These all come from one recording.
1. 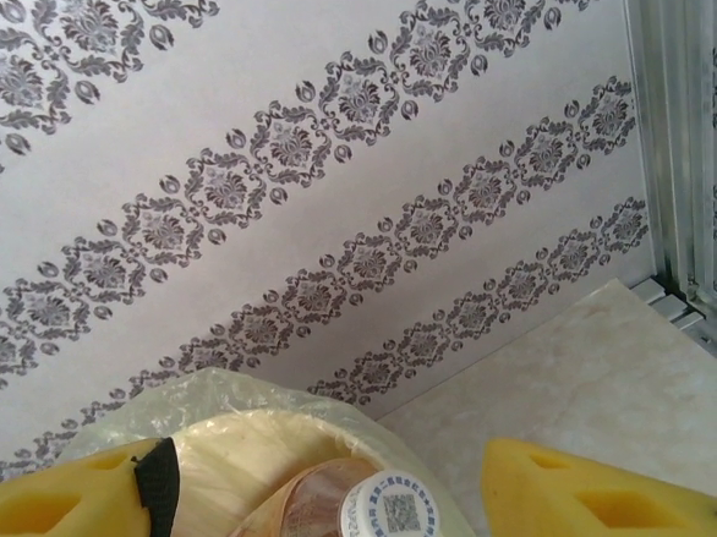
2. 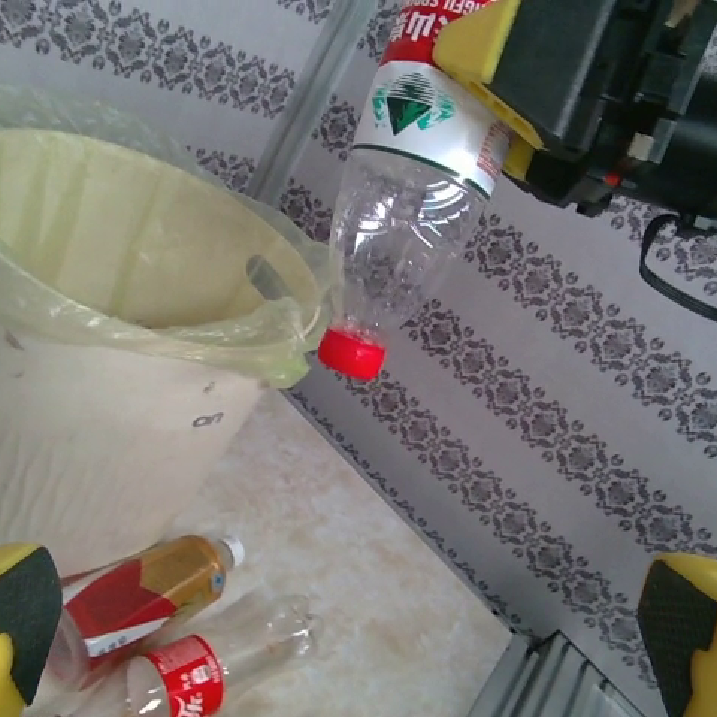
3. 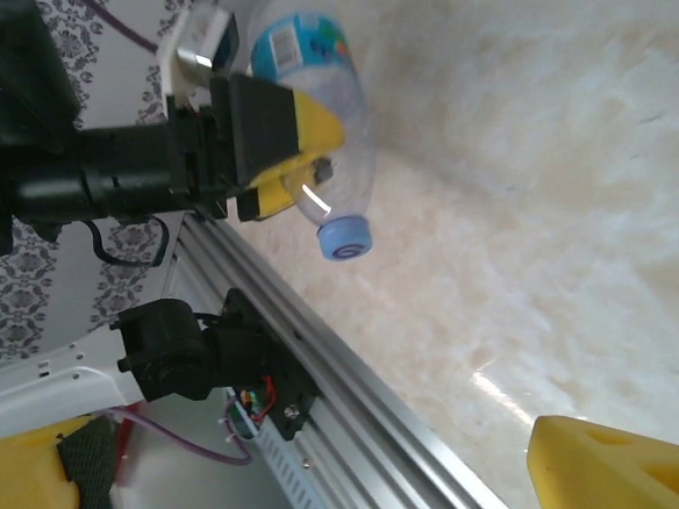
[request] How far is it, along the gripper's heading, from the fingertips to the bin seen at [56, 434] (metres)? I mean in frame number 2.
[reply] 0.23 m.
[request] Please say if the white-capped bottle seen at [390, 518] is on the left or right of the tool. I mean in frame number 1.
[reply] Right.
